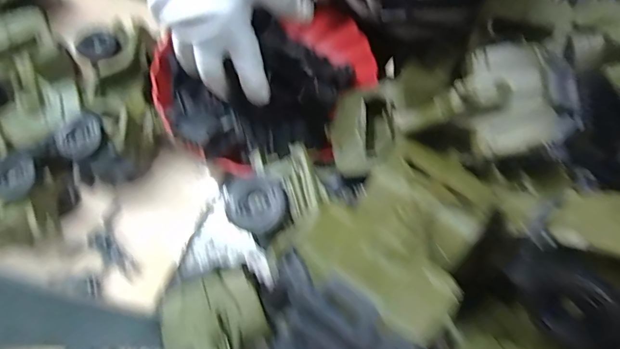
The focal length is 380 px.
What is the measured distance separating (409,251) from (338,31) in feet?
1.213

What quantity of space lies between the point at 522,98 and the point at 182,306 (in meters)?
0.294

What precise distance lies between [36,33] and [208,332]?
1.269ft

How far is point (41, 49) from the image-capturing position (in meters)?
0.423

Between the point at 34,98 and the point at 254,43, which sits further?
the point at 34,98

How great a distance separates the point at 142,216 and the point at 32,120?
14.1 centimetres

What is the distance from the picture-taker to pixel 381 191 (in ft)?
0.881

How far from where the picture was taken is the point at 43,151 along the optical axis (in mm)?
380

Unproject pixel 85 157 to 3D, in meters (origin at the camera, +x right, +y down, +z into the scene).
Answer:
(-0.212, -0.016, 0.364)

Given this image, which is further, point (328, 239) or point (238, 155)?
point (238, 155)

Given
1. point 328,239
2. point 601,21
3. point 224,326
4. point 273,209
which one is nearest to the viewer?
point 328,239

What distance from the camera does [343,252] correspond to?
0.614ft

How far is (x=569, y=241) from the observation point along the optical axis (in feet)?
0.638

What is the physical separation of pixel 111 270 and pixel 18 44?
0.274 meters

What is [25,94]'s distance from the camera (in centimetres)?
38.3

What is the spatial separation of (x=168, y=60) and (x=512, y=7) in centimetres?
35.7

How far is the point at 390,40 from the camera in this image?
47.0 cm

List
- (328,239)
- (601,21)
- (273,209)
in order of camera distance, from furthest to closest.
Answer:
(601,21)
(273,209)
(328,239)

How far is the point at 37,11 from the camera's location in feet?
1.449

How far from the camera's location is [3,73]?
0.411 m

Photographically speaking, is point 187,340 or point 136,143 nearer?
point 187,340

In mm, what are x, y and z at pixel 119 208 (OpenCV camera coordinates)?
(-207, 37, 417)

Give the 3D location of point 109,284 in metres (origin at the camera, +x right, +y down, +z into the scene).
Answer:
(-0.200, 0.109, 0.382)
